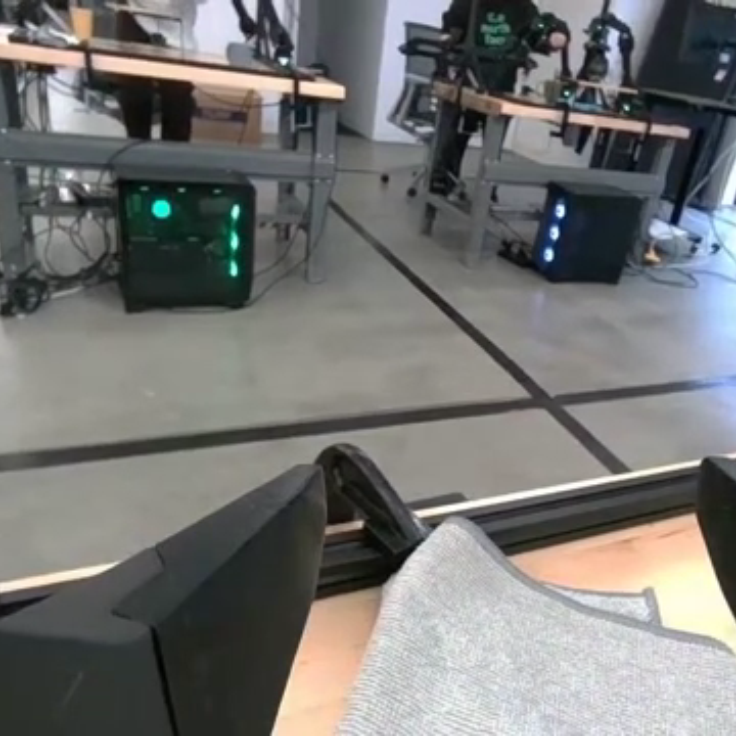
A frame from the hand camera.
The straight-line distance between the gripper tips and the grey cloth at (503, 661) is 17.8 cm.
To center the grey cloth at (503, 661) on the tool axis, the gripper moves 1.1 cm right and 13.9 cm down.
